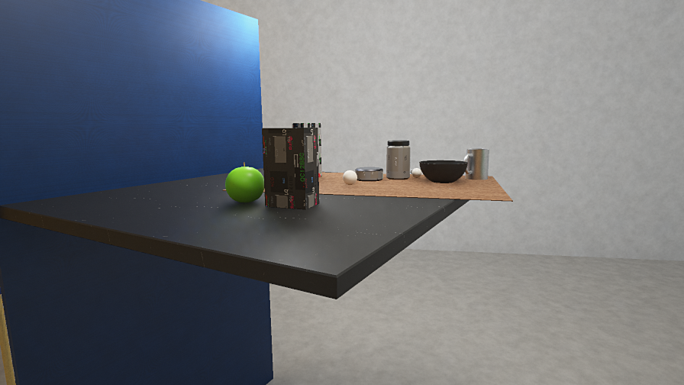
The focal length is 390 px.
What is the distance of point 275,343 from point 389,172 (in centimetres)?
129.0

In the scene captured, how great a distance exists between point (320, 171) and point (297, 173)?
20.21 inches

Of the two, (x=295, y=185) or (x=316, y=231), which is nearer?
(x=316, y=231)

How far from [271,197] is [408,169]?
51.5 cm

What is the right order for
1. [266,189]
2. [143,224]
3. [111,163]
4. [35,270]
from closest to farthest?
[143,224]
[266,189]
[35,270]
[111,163]

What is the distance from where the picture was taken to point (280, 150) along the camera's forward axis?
770 mm

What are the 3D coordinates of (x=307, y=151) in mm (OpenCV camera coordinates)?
(-68, -80, 764)

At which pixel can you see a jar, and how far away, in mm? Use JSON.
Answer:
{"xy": [398, 160], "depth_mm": 1158}

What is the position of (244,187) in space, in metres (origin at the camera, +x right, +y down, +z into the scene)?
(-0.201, -0.010, 0.811)

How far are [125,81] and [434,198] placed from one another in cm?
88.1

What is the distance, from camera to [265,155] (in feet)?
2.574

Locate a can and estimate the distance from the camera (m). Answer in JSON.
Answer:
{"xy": [369, 174], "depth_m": 1.140}

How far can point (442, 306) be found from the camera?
95.19 inches

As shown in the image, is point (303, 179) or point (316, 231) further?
point (303, 179)

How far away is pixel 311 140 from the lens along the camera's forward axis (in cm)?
77.7

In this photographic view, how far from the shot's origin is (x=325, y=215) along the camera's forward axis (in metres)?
0.723

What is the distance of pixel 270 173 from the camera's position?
78.7 cm

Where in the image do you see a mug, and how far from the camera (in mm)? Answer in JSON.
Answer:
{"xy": [477, 164], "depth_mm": 1150}

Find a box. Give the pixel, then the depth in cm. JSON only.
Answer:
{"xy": [291, 167], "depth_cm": 76.8}

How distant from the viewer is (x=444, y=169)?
1.055 meters

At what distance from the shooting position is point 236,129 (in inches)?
56.66
